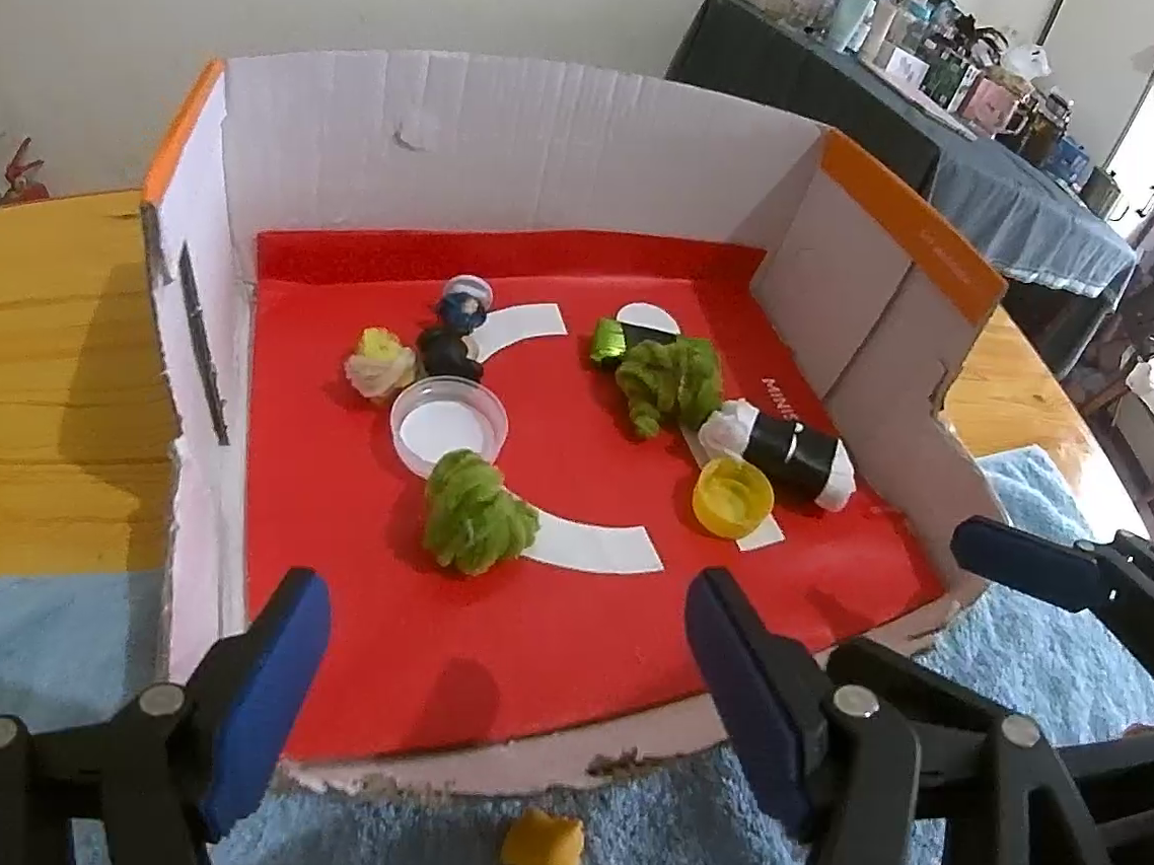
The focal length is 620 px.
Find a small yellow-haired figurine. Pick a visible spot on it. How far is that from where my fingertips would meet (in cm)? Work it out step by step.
Where the fingertips would meet: at (505, 578), depth ≈ 13.1 cm
Small yellow-haired figurine: at (379, 369), depth ≈ 21.8 cm
Ahead = object depth − fingertip depth = 21.8 − 13.1 = 8.7 cm
Right of the fingertips ≈ -4.5 cm
Down from the fingertips ≈ -5.1 cm
Distance = √(ahead² + right² + down²) = √(8.7² + (-4.5)² + (-5.1)²) = 11.0 cm
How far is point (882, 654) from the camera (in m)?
0.11
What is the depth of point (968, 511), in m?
0.20
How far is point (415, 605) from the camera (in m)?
0.18
